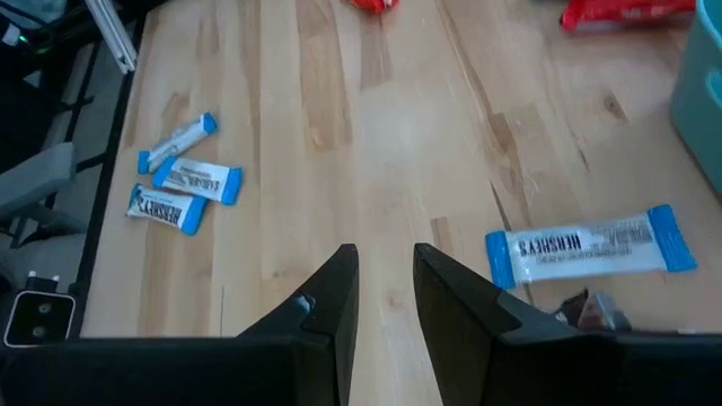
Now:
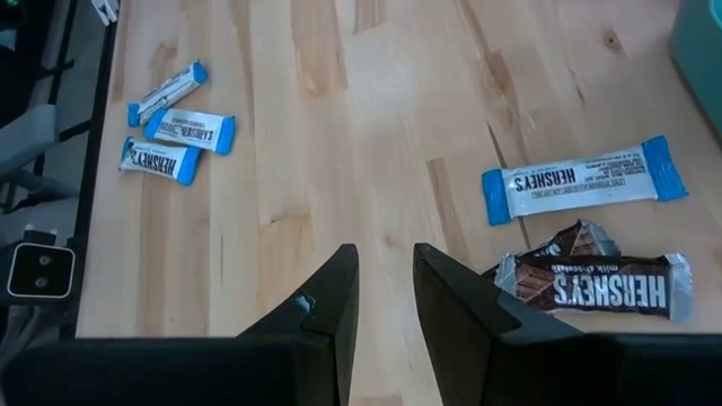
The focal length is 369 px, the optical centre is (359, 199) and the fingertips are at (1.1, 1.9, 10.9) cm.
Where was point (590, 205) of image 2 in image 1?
[597, 274]
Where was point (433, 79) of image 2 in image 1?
[437, 138]
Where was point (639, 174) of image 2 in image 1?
[645, 243]
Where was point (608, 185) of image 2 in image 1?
[614, 253]
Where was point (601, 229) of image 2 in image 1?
[610, 299]
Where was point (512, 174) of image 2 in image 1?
[516, 237]
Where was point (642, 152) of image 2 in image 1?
[648, 221]
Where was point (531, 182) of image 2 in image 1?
[536, 246]
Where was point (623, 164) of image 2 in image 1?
[629, 232]
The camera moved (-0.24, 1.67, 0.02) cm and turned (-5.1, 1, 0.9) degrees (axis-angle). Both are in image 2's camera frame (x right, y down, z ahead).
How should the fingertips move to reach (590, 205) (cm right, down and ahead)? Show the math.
Match in image 1: (597, 274)
Lens distortion: small
Corrected for the turn = (597, 274) rotated by (5.1, -1, -0.9) degrees = (586, 236)
Shift in y = 236 - 205 = 31 px
Pixels from centre = 236 - 199 = 37 px
Depth = (focal length · move down - pixels from centre · move ahead) / shift = (369 · 1.67 - 37 · 0.02) / 31 = (616.23 - 0.74) / 31 = 615.49 / 31 = 19.9 cm
Right of the camera ≈ 12.7 cm
Down from the camera ≈ 0.3 cm
From the fingertips = (right, down, depth) - fingertips = (12.7, 0.3, 19.9) - (1.1, 1.9, 10.9) = (11.6, -1.6, 9.0) cm
Between the fingers? no
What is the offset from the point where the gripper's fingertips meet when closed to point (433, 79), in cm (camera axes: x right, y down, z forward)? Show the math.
Match in image 1: (437, 138)
Lens distortion: small
Corrected for the turn = (437, 138) rotated by (5.1, -1, -0.9) degrees = (430, 103)
Shift in y = 103 - 79 = 24 px
Pixels from centre = 103 - 199 = -96 px
Depth = (focal length · move down - pixels from centre · move ahead) / shift = (369 · 1.67 - (-96) · 0.02) / 24 = (616.23 - (-1.92)) / 24 = 618.15 / 24 = 25.8 cm
Right of the camera = (x - centre x) · depth / focal length = (433 - 359) · 25.8 / 369 = 5.2 cm
Down from the camera = (y - centre y) · depth / focal length = (79 - 199) · 25.8 / 369 = -8.4 cm
From the fingertips = (right, down, depth) - fingertips = (5.2, -8.4, 25.8) - (1.1, 1.9, 10.9) = (4.1, -10.3, 14.9) cm
Between the fingers? no
